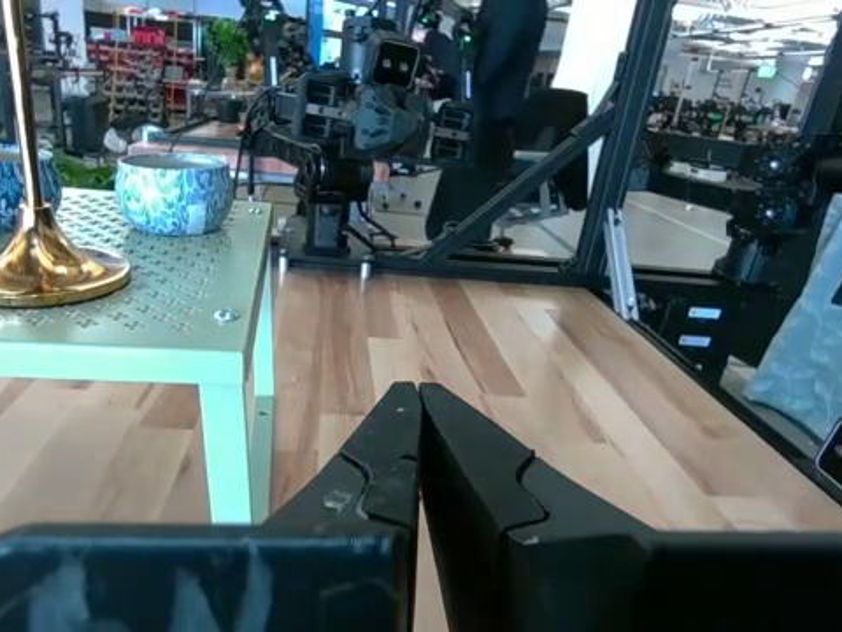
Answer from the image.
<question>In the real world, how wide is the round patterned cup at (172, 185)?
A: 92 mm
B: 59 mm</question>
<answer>B</answer>
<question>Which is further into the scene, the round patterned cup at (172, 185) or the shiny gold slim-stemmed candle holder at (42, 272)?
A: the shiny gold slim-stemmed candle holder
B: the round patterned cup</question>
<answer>B</answer>
